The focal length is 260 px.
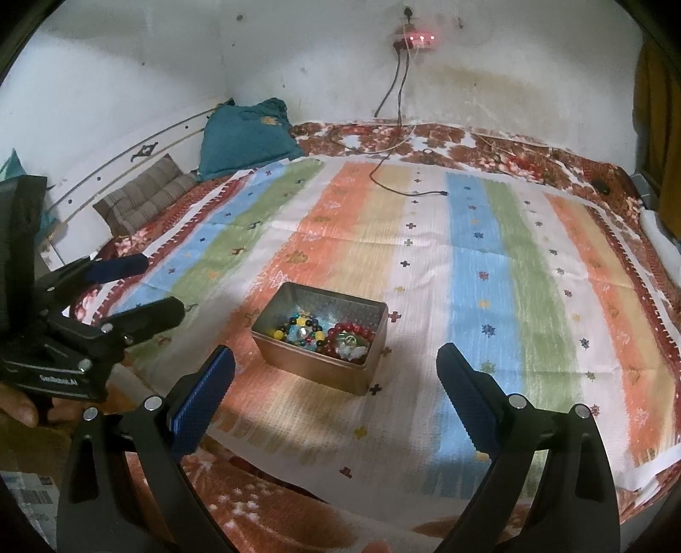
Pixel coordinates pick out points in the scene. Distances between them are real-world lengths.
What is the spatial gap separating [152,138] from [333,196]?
0.855 meters

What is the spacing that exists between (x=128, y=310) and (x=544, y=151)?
4.056ft

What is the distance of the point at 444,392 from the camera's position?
0.263 metres

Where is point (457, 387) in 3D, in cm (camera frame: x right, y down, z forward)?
(4.7, 4.4, 9.1)

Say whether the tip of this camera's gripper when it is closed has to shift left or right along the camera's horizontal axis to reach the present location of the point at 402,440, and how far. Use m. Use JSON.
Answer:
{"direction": "right", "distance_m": 0.064}

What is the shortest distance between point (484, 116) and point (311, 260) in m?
0.966

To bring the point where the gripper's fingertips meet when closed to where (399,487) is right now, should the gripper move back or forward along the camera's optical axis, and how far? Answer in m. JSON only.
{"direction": "forward", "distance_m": 0.057}

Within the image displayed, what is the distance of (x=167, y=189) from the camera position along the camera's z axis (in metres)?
0.744

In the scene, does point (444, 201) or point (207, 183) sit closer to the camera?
point (444, 201)

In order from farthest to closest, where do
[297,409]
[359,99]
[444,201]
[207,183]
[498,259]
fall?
1. [359,99]
2. [207,183]
3. [444,201]
4. [498,259]
5. [297,409]

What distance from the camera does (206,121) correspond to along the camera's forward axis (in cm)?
98.1

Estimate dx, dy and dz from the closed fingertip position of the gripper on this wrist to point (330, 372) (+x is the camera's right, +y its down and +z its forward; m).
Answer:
(-0.011, 0.063, 0.136)

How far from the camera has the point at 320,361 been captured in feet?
0.839

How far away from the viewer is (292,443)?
0.228 metres

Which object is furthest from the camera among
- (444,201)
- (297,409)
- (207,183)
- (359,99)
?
(359,99)

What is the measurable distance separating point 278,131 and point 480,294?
94.6cm

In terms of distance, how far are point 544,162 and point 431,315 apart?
2.857ft

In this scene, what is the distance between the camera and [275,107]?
1050 mm

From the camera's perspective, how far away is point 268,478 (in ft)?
0.599

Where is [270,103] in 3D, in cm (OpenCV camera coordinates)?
(-34.0, -85.6, 104.2)

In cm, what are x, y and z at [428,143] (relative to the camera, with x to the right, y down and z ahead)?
(32.9, -50.1, 84.0)

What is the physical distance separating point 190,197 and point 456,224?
80.3 cm

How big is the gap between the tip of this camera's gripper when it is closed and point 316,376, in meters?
0.175

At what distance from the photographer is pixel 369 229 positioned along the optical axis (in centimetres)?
51.6

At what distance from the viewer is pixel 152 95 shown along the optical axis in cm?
69.0

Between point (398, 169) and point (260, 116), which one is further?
point (260, 116)

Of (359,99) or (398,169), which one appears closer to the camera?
(398,169)
